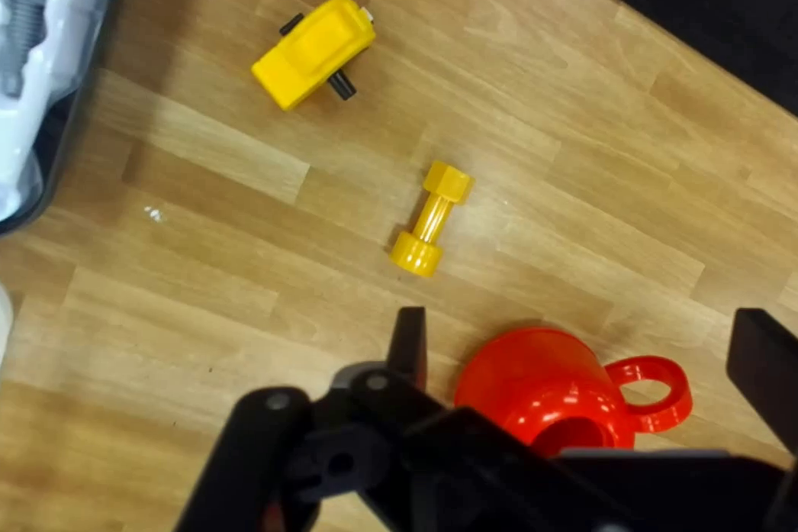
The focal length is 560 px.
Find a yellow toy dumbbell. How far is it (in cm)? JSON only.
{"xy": [416, 254], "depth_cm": 33.8}
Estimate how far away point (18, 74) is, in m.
0.259
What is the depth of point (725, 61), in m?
1.214
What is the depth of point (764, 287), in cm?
42.3
